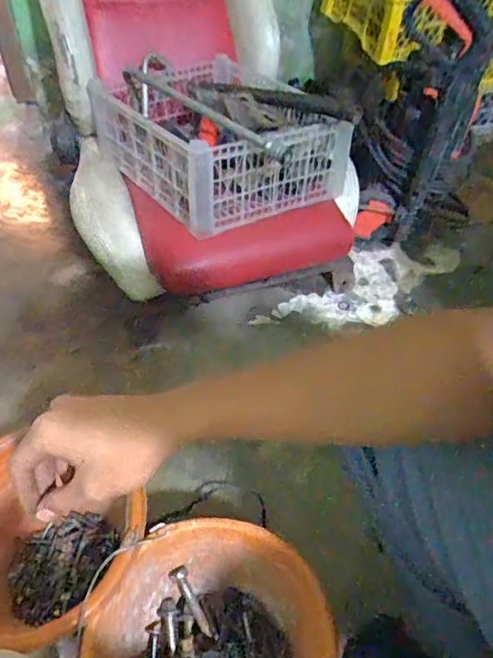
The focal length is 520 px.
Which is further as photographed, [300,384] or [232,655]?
[300,384]

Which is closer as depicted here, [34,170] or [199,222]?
[199,222]

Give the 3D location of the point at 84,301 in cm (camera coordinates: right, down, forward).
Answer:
(-33.9, -5.7, 107.2)

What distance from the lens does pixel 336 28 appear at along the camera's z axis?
4.256 feet

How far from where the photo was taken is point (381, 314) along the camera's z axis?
108.6 cm

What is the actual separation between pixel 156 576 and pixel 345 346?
60.6 centimetres

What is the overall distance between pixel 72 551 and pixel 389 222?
94.2cm

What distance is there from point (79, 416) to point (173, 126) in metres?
0.897

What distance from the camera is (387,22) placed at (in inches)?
45.98

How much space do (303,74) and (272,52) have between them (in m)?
0.526

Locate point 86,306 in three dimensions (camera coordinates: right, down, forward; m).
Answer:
(-0.332, -0.046, 1.069)

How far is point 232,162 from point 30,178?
29.95 inches

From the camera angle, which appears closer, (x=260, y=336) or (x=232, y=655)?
(x=232, y=655)

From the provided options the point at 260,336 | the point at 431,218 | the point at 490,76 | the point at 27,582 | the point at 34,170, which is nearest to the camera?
the point at 27,582

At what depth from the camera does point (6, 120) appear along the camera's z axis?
1574 millimetres

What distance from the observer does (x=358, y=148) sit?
3.421 ft

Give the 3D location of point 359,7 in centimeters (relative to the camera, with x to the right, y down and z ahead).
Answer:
(24.9, -71.1, 119.3)

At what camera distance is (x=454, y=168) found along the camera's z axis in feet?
3.762

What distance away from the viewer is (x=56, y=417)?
0.355 m

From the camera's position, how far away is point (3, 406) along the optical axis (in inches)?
36.59

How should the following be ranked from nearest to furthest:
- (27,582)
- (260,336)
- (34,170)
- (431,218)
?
(27,582)
(260,336)
(431,218)
(34,170)

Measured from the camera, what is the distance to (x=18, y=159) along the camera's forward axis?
137.8cm

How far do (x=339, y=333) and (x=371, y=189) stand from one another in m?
0.326
